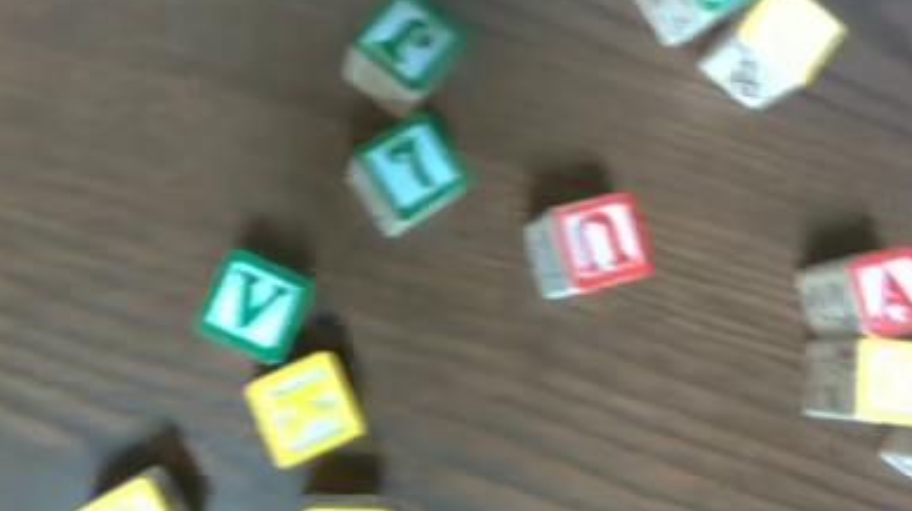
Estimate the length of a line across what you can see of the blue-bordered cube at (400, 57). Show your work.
Real span ≈ 3.9 cm
Opposite edges: (371, 96), (437, 8)
Span in pixels = √((437 − 371)² + (96 − 8)²) = 110 px
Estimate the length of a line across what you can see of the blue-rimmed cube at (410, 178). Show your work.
Real span ≈ 3.2 cm
Opposite edges: (382, 134), (431, 212)
Span in pixels = √((431 − 382)² + (212 − 134)²) = 92 px
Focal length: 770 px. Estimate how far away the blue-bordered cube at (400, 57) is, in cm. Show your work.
Distance = focal length × real span ÷ span in pixels = 770 × 3.9 ÷ 110 = 27.3 cm
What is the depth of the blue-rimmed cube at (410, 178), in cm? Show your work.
Distance = focal length × real span ÷ span in pixels = 770 × 3.2 ÷ 92 = 26.8 cm
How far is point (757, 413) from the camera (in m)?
0.30
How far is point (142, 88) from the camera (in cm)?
28.8
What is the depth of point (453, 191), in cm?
26.7
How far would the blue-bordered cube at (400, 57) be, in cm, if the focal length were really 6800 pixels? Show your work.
Distance = focal length × real span ÷ span in pixels = 6800 × 3.9 ÷ 110 = 241.1 cm
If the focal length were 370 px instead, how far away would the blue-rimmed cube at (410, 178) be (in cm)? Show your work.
Distance = focal length × real span ÷ span in pixels = 370 × 3.2 ÷ 92 = 12.9 cm
